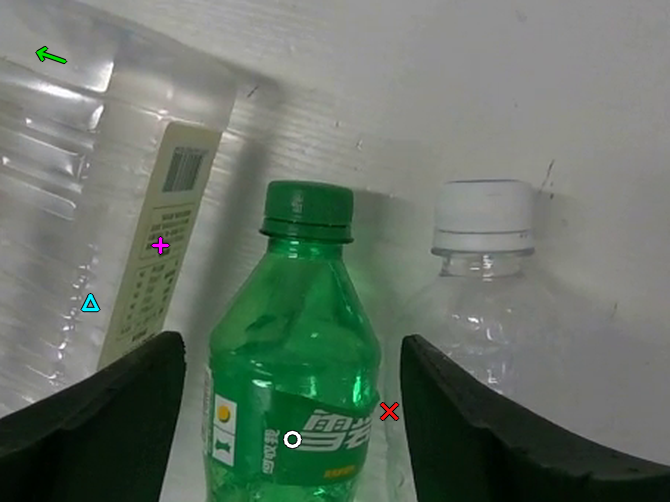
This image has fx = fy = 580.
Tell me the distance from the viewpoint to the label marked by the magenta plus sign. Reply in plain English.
0.195 meters or so.
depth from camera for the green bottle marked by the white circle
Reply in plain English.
Around 0.179 meters.
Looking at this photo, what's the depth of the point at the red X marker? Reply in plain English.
Approximately 0.232 meters.
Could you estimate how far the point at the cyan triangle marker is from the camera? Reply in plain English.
Estimated at 0.175 meters.
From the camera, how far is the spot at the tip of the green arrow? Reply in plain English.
Its depth is about 0.159 meters.
